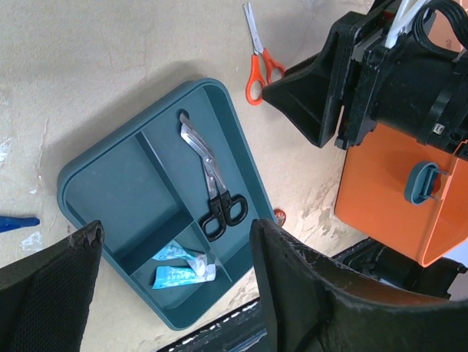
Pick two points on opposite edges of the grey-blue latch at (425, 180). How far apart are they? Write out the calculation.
Real size ≈ 4.9 cm
Opposite edges: (415, 204), (433, 162)
Apparent size = √((433 - 415)² + (204 - 162)²) = 46 px
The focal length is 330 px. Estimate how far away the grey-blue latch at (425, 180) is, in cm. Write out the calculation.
Depth = focal length × real size / apparent size = 330 × 4.9 / 46 = 35.2 cm
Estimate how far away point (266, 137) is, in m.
0.352
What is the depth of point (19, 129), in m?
0.219
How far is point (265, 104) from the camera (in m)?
0.335
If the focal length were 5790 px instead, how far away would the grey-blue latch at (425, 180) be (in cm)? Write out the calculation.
Depth = focal length × real size / apparent size = 5790 × 4.9 / 46 = 616.8 cm
